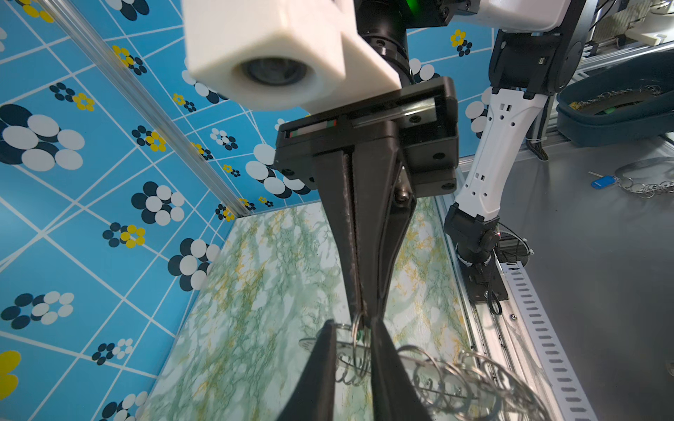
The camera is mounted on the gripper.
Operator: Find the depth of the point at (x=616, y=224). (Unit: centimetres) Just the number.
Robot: 48.1
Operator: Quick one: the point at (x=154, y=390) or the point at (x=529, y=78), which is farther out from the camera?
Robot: point at (x=154, y=390)
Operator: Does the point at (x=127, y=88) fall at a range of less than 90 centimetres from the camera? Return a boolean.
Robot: true
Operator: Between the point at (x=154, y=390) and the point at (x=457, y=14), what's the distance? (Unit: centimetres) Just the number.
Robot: 83.2
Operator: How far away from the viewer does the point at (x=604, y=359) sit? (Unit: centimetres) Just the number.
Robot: 36.2
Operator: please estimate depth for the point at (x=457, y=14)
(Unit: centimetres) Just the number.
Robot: 17.6
